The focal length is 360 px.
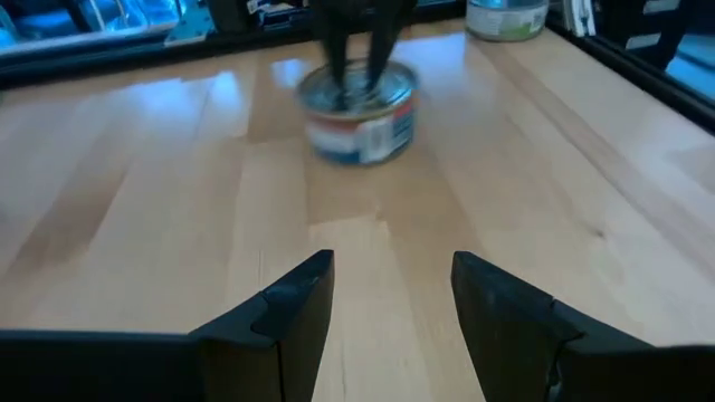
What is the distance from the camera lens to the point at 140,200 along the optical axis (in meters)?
0.25

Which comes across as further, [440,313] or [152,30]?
[152,30]

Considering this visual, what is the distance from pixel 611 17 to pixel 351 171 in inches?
17.20

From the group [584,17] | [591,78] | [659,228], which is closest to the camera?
[659,228]

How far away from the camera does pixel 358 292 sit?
184 millimetres

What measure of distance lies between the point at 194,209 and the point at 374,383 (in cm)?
16.4

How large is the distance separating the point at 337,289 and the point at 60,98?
1.313 feet

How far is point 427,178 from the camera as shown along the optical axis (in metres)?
0.24

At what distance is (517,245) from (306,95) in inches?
6.55

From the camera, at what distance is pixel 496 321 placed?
0.261 feet

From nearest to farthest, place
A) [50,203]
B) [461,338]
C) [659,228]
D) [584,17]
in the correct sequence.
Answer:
[461,338] < [659,228] < [50,203] < [584,17]

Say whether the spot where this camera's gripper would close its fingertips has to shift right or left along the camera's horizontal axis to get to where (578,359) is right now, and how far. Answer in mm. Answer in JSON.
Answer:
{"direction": "right", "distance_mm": 24}

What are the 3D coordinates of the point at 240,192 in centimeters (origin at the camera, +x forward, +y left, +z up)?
(24.9, 8.2, 0.8)

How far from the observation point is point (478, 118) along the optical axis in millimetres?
280

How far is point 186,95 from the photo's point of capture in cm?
36.1

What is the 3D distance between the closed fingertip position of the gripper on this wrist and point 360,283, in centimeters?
8.2

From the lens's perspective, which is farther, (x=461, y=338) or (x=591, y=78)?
(x=591, y=78)

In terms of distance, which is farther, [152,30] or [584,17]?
[152,30]

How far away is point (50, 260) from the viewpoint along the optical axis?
0.729 ft

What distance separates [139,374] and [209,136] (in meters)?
0.30

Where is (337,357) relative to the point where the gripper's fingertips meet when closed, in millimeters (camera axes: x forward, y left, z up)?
(52, 20, -50)

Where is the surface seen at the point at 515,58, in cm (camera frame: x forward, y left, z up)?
(34.3, -14.8, 13.9)

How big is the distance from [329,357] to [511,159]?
17.3 cm

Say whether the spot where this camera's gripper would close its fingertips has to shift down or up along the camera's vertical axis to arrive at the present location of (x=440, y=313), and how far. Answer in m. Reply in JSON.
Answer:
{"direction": "down", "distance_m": 0.033}

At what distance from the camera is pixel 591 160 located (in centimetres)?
23.3

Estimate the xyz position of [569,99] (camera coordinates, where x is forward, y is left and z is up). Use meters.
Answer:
(0.285, -0.165, 0.083)

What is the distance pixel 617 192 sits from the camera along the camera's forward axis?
0.694 ft
